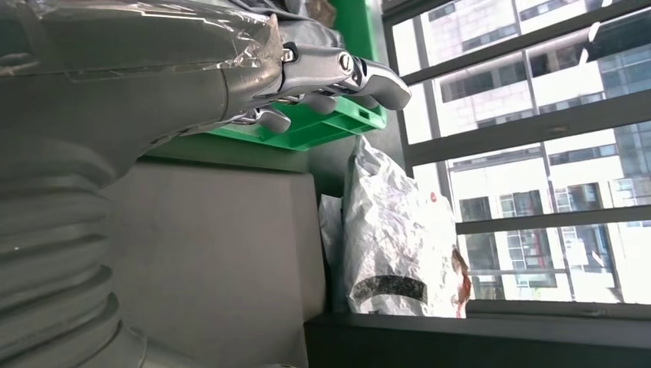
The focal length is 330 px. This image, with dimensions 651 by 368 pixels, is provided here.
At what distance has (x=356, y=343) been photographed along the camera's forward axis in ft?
0.97

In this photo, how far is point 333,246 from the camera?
0.43 m

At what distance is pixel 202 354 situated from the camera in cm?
22.9

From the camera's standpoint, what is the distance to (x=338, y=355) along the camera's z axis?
307mm

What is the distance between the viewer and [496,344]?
23.3 centimetres

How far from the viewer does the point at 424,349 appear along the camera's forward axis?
0.26m

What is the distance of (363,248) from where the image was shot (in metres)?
0.39

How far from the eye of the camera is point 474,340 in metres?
0.24

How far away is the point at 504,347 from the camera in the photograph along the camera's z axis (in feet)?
0.75
